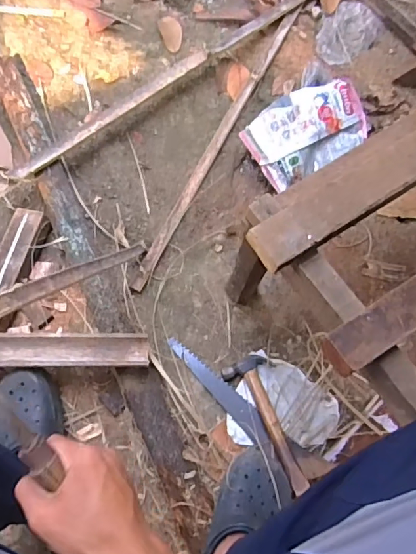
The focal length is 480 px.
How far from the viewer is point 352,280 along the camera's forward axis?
0.98 metres

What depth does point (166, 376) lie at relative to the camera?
33.60 inches

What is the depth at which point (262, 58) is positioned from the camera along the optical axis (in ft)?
3.73

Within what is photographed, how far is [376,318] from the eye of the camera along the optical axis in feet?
2.02

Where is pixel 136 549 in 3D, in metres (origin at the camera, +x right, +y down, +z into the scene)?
(-0.055, 0.207, 0.344)

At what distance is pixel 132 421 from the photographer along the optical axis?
82.5 cm

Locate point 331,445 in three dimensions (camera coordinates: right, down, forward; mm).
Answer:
(215, 301, 852)

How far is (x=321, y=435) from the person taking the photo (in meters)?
0.86

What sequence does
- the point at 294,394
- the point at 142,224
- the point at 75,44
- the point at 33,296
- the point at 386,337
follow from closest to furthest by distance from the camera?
the point at 33,296
the point at 386,337
the point at 294,394
the point at 142,224
the point at 75,44

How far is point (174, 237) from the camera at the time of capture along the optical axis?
0.96m

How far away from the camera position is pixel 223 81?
1117 millimetres

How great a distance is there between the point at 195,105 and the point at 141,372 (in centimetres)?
62.2

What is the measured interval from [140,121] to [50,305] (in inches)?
17.91

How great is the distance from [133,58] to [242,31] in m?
0.26

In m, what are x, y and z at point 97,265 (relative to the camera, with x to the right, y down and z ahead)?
(-0.165, -0.016, 0.689)

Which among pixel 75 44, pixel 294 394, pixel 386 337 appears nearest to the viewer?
pixel 386 337

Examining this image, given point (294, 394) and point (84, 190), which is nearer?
point (294, 394)

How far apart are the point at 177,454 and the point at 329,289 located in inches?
14.66

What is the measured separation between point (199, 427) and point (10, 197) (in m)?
0.59

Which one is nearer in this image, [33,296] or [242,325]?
[33,296]

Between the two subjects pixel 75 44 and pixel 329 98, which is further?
pixel 75 44

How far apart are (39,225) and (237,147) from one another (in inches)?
18.07

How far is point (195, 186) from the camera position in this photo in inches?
39.60
